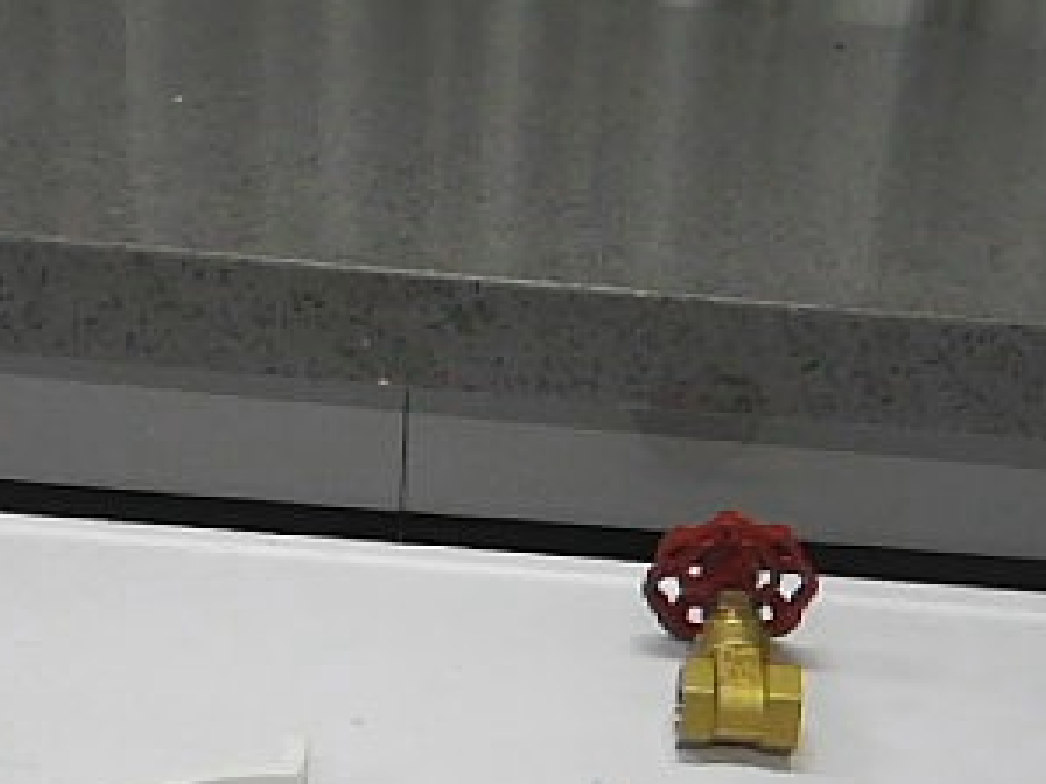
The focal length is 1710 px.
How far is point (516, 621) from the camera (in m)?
0.544
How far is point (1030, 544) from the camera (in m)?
0.592
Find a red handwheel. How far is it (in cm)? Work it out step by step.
Position in the image: (708, 558)
Edges: (648, 577), (812, 571)
Apparent span = √((812 - 648)² + (577 - 571)²) = 164 px
Real span ≈ 5.0 cm
Depth = focal length × real span / apparent span = 1710 × 5.0 / 164 = 52.1 cm
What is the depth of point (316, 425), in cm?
57.8
